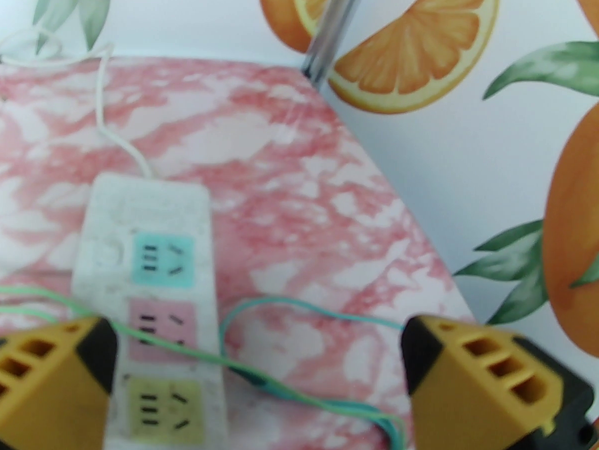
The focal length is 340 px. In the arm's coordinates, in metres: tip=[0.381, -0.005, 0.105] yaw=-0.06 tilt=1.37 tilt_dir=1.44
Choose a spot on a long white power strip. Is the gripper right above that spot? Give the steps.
Long white power strip: at (145, 258)
Going straight down, the gripper lands at: (222, 393)
Offset right in the picture ≈ -0.047 m
Offset up in the picture ≈ 0.066 m
Picture right, in the arm's axes = (cos(yaw), sin(yaw)) = (cos(-0.06), sin(-0.06)) = (0.998, -0.060)
Picture up, in the arm's axes = (-sin(yaw), cos(yaw)) = (0.060, 0.998)
Move = offset right × picture right + offset up × picture up = -0.047 × (0.998, -0.060) + 0.066 × (0.060, 0.998) = (-0.043, 0.069) m
Goal = tip + move = (0.381, -0.005) + (-0.043, 0.069) = (0.338, 0.064) m
Length of the move = √((-0.043)² + 0.069²) = 0.081 m
Lined up (within 0.02 m)? 0.081 ≥ 0.02, so no
